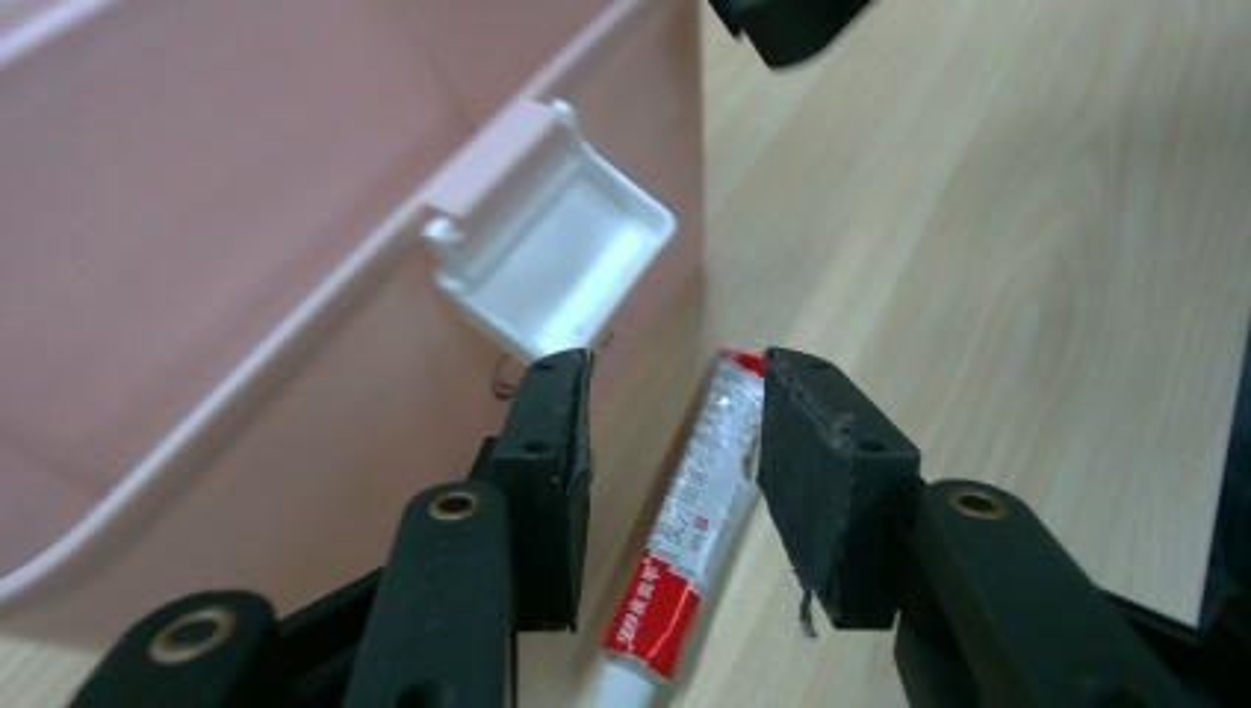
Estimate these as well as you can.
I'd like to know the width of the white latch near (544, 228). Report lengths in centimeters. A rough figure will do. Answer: approx. 4 cm
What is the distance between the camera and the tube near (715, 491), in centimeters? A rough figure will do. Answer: approx. 19 cm
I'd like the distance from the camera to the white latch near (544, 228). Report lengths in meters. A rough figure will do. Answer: approx. 0.13 m
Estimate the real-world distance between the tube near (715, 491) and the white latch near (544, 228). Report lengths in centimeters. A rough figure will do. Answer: approx. 10 cm
